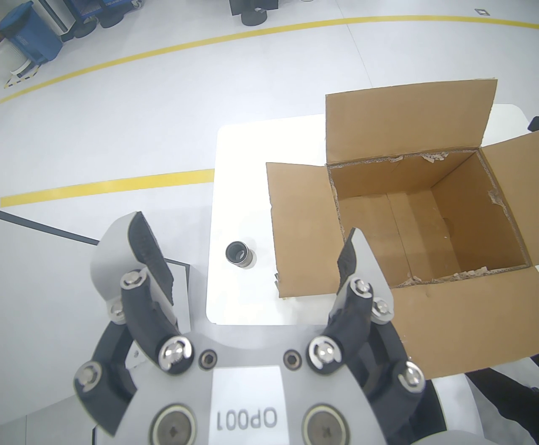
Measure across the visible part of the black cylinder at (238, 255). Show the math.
True size: about 4.9 cm
Edge pixels: (231, 263), (247, 247)
Apparent size = sqrt((247 - 231)^2 + (263 - 247)^2) = 23 px
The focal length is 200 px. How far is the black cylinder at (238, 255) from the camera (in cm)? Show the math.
Depth = focal length * true size / apparent size = 200 * 4.9 / 23 = 42.6 cm
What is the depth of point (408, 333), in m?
0.26
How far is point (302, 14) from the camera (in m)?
1.81
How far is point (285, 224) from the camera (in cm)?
32.2
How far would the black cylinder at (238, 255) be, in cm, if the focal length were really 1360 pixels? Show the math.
Depth = focal length * true size / apparent size = 1360 * 4.9 / 23 = 289.7 cm
